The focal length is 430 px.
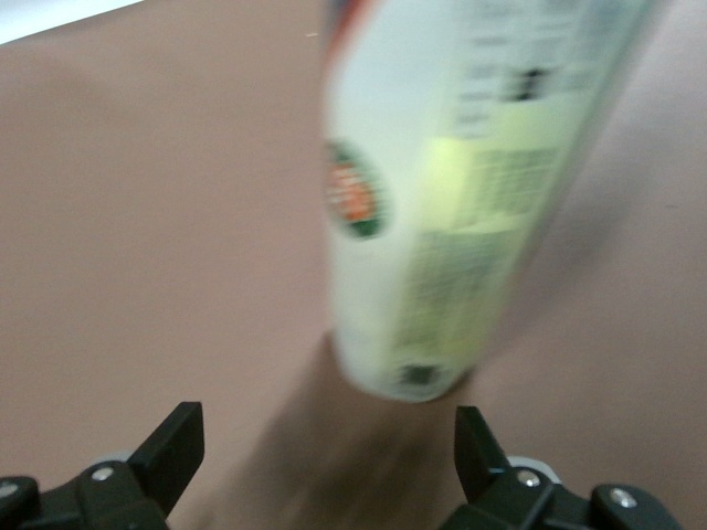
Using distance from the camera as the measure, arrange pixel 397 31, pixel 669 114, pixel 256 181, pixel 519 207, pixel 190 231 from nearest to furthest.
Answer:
pixel 397 31 → pixel 519 207 → pixel 190 231 → pixel 256 181 → pixel 669 114

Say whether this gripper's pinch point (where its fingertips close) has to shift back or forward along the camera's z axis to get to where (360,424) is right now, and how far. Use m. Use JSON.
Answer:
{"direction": "forward", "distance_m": 0.029}

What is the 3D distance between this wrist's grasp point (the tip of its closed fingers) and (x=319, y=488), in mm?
31

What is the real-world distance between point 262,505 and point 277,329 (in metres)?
0.082

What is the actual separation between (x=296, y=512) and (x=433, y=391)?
0.246ft

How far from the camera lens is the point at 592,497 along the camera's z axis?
9.7cm

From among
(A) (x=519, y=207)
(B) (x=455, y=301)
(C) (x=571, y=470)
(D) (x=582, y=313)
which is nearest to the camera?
(A) (x=519, y=207)

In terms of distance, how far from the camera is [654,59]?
1.447ft

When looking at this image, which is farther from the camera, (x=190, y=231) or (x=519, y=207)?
(x=190, y=231)

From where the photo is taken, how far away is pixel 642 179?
31.6 centimetres

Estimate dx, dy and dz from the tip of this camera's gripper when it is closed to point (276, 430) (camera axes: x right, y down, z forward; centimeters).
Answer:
(-2.5, 0.9, 2.6)

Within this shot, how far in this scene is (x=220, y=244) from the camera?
256 millimetres

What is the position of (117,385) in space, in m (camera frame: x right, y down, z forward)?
(-0.112, 0.054, 0.199)

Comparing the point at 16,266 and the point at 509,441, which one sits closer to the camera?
the point at 509,441

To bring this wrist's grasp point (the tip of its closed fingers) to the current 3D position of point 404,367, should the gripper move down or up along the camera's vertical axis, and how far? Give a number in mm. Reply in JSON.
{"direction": "up", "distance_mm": 23}

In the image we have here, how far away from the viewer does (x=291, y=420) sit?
19.3 centimetres

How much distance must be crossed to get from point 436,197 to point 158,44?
1.369 feet

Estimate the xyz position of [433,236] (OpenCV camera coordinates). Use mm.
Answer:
(22, -9, 121)

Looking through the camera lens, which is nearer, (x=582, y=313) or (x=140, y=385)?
(x=140, y=385)

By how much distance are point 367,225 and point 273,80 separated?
0.305m

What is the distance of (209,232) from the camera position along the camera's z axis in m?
0.262

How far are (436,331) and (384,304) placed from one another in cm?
2.3

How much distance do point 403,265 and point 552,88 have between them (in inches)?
2.42

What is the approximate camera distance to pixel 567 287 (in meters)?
0.249

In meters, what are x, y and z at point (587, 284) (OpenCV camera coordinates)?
(0.136, 0.009, 0.251)

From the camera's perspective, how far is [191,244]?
25.5 cm

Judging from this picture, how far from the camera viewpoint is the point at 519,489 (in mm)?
101
